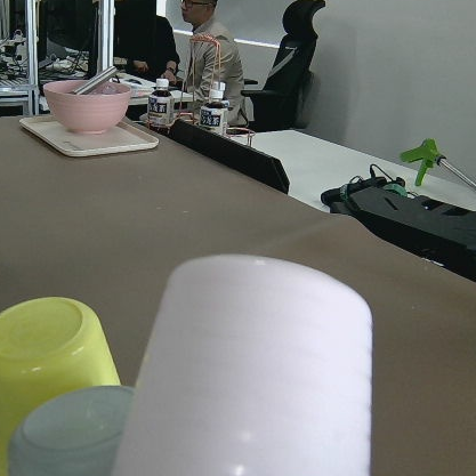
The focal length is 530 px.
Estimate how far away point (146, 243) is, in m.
0.689
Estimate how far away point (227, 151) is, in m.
1.034
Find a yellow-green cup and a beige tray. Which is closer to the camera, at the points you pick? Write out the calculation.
Yellow-green cup: at (41, 351), depth ~ 22.5 cm
Beige tray: at (124, 137), depth ~ 116.5 cm
Comparison: 22.5 < 116.5
Closer: yellow-green cup
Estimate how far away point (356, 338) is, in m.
0.123
